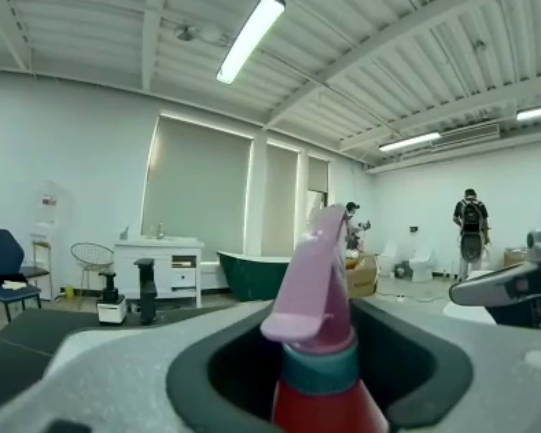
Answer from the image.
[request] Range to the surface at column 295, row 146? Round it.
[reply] I'd say 399 centimeters.
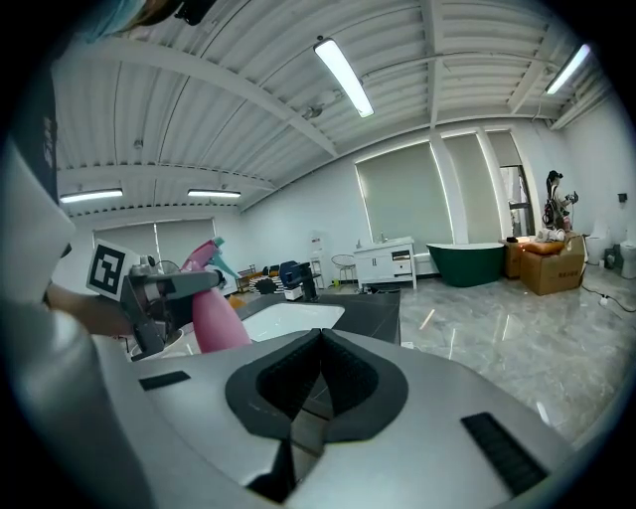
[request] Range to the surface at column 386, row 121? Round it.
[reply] I'd say 203 centimeters.
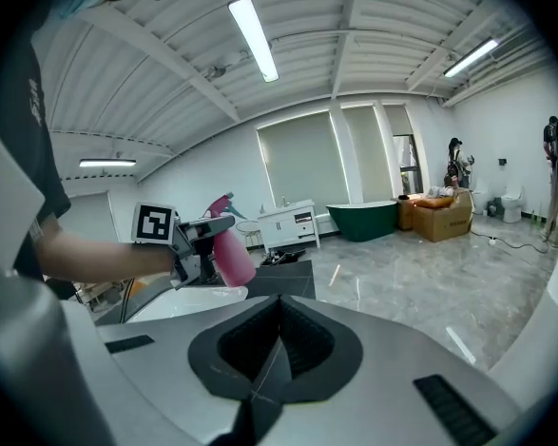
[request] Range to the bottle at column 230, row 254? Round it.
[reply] I'd say 30 centimeters.
